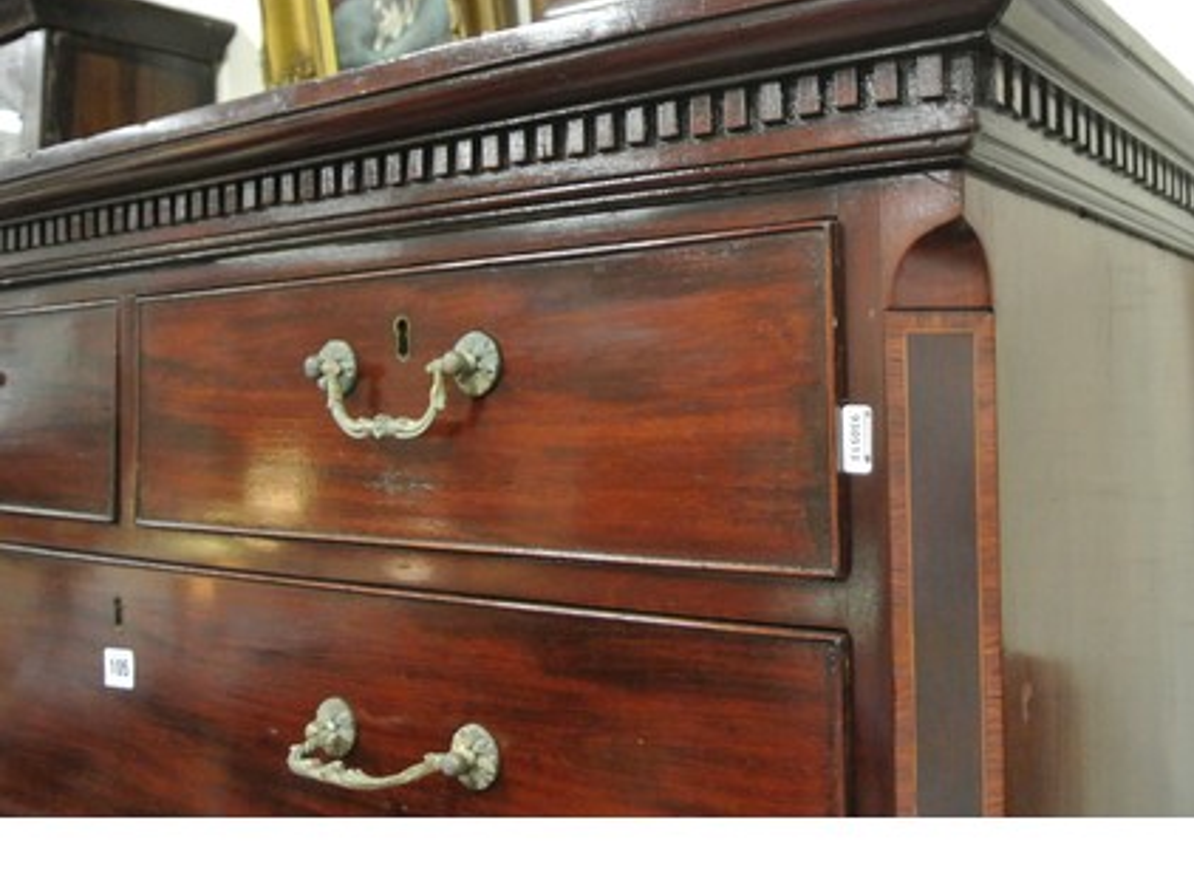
Please tell me whether the spot at <954, 230> or the ornate brass hardware seen at <346, 731> is farther from the camera. Tell me briefly.
Looks like the ornate brass hardware seen at <346, 731>.
Depth estimate for the spot at <813, 80>, please. Tell me briefly.
The camera is 92.1 cm from the spot at <813, 80>.
Distance, the spot at <813, 80> to the ornate brass hardware seen at <346, 731>? Tell me briefly.
49.1 cm or so.
Find the distance between the short drawer seen at <558, 428> and the camera. Tell me briefly.
Somewhere near 100.5 cm.
